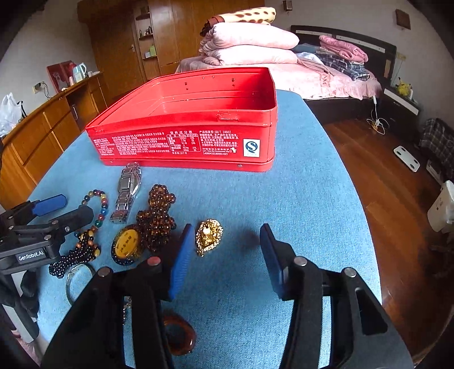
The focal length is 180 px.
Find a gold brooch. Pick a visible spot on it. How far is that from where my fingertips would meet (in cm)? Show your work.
Where the fingertips would meet: at (229, 234), depth ≈ 12.9 cm
Gold brooch: at (209, 237), depth ≈ 12.7 cm
Forward = object depth − fingertip depth = 12.7 − 12.9 = -0.2 cm
Right of the fingertips ≈ -1.5 cm
Down from the fingertips ≈ 0.2 cm
Total distance = √(forward² + right² + down²) = √((-0.2)² + (-1.5)² + 0.2²) = 1.5 cm
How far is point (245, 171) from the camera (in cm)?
17.9
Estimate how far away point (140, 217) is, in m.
0.132
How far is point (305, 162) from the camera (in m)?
0.184
